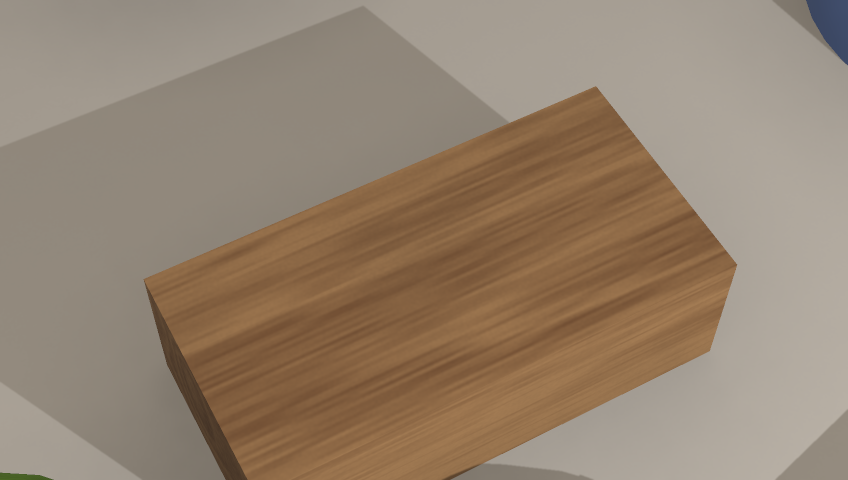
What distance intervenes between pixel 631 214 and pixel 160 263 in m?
0.106

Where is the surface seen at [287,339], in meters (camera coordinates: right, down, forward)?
(-0.026, 0.019, 0.282)

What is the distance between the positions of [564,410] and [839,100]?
11.3cm

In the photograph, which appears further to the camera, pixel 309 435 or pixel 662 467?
pixel 662 467

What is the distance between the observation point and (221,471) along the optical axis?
30.3cm

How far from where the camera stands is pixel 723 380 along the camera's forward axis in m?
0.316

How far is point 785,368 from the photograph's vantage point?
0.317m

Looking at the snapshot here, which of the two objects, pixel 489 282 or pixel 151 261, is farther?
pixel 151 261

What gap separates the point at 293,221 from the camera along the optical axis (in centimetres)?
29.8

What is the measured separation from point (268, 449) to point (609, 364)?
7.2cm

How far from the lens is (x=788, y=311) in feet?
1.068

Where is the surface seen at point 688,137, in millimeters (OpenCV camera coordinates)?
(62, -24, 353)

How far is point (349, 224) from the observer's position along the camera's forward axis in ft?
0.975

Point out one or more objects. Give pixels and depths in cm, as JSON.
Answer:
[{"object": "block", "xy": [445, 306], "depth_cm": 28.6}]

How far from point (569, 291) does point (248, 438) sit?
0.222ft

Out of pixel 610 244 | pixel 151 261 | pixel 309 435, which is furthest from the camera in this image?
pixel 151 261

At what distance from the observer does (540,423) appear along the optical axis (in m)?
0.303

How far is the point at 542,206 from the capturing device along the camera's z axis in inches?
11.81
